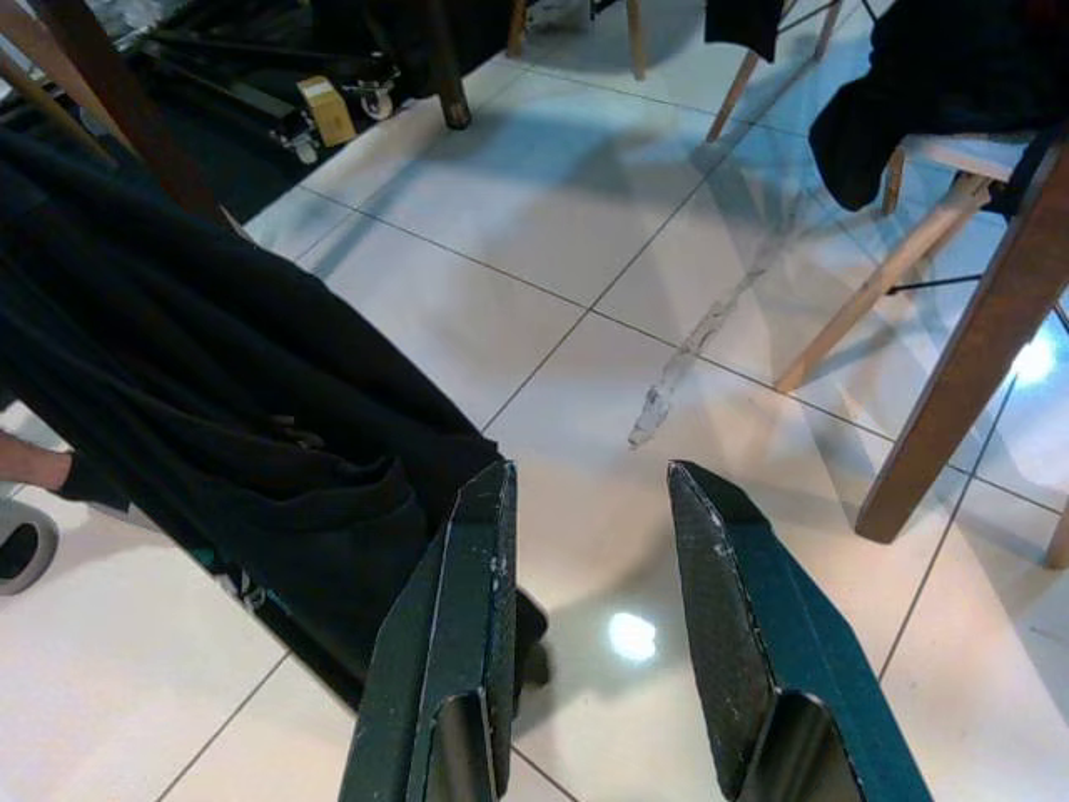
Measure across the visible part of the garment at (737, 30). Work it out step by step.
Physical size: about 10.8 cm
Edge pixels: (705, 30), (777, 30)
Size in pixels = 777 - 705 = 72 px
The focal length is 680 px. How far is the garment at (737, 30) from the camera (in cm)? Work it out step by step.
Distance = focal length * physical size / size in pixels = 680 * 10.8 / 72 = 102.0 cm
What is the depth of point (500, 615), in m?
0.076
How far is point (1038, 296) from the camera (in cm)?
46.3
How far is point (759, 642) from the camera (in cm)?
7.1
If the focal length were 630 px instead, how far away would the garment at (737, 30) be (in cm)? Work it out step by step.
Distance = focal length * physical size / size in pixels = 630 * 10.8 / 72 = 94.5 cm
